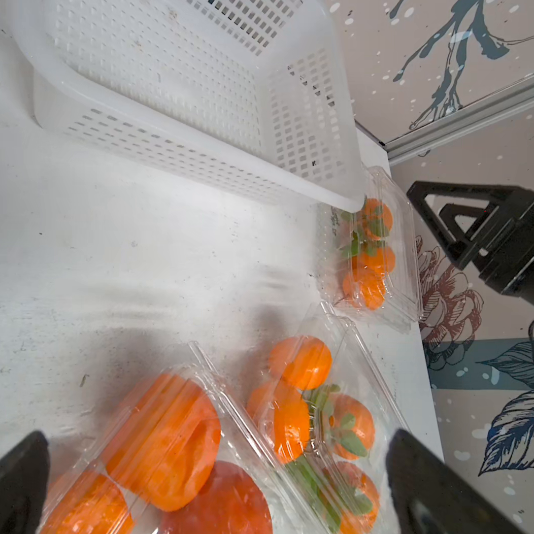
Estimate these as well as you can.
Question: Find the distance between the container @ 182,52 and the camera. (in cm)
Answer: about 38.1 cm

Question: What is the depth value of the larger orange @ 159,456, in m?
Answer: about 0.199 m

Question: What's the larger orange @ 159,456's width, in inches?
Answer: about 2.5 in

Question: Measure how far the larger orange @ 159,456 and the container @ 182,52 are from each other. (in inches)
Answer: about 14.4 in

